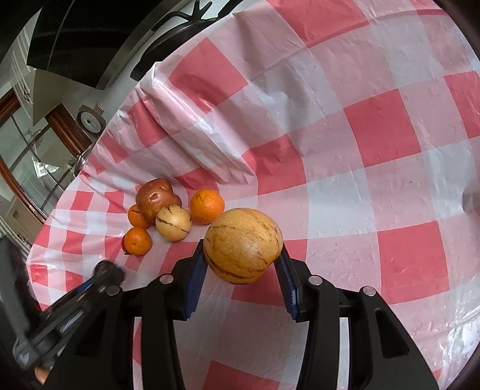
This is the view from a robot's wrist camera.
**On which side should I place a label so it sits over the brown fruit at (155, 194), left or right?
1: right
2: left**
2: left

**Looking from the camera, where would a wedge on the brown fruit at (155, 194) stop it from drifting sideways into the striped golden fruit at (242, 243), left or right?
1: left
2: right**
2: right

